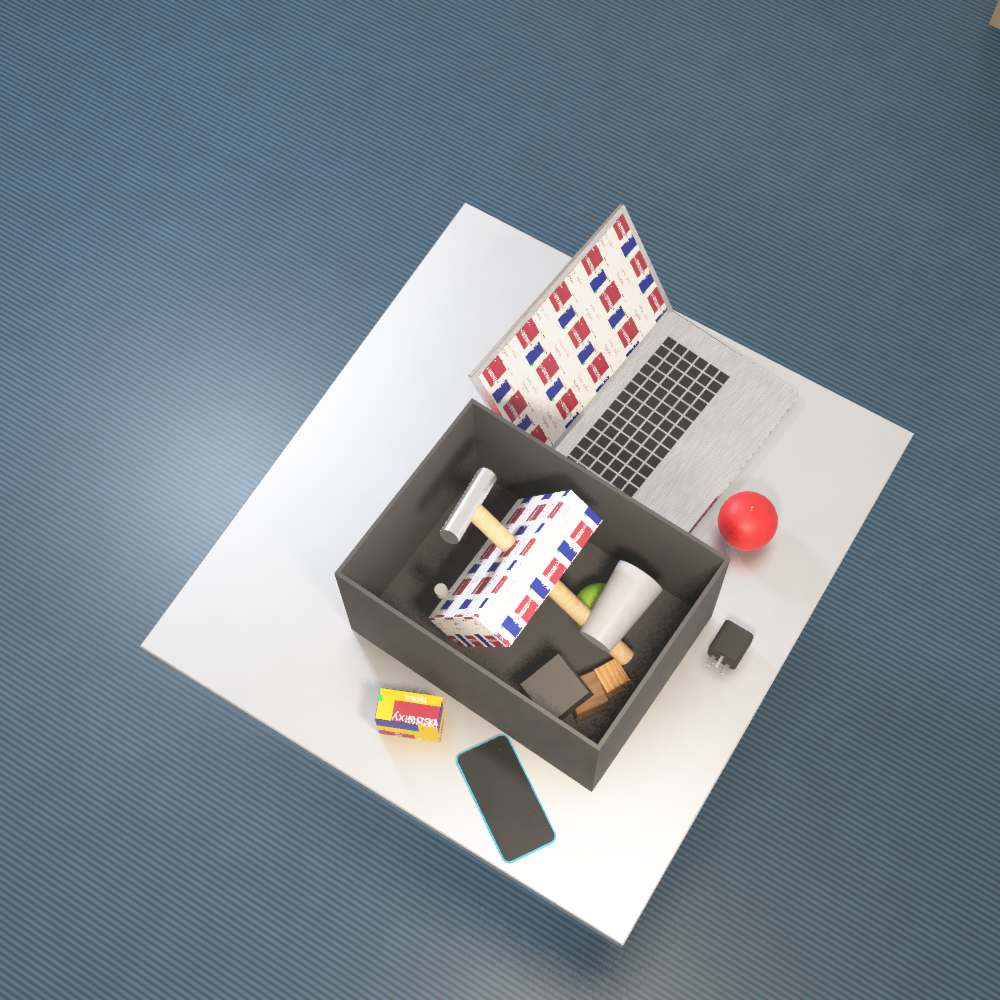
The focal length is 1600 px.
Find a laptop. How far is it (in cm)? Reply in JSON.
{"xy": [631, 382], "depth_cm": 234.7}
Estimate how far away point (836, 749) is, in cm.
290.6
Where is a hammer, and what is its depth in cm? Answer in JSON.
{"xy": [505, 541], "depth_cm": 205.3}
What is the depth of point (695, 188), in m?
3.39
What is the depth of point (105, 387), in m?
3.22
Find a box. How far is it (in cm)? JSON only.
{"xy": [516, 571], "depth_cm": 199.7}
